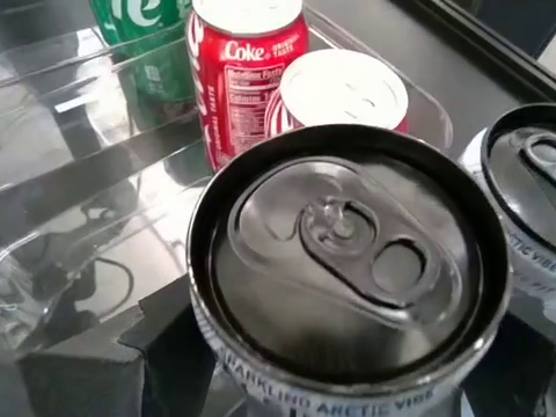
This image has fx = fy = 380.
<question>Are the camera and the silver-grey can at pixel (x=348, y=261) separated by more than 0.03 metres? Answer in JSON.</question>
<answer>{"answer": true}</answer>
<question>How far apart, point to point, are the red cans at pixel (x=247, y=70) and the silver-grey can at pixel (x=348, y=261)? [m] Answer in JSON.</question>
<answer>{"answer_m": 0.150}</answer>
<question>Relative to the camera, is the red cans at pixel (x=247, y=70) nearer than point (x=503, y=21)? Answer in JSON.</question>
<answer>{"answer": true}</answer>
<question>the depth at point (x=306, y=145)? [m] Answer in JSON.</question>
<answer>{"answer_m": 0.086}</answer>
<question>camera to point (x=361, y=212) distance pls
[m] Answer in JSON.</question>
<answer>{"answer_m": 0.073}</answer>
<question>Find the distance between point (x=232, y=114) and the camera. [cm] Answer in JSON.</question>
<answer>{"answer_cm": 21.6}</answer>
